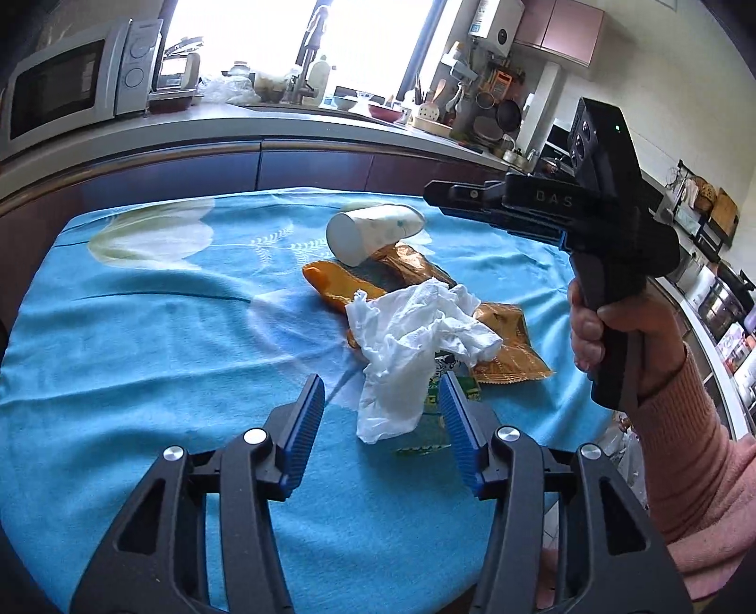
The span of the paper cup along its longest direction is 9.2 centimeters.
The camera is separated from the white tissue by 16.2 centimeters.
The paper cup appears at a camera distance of 25.7 centimeters.
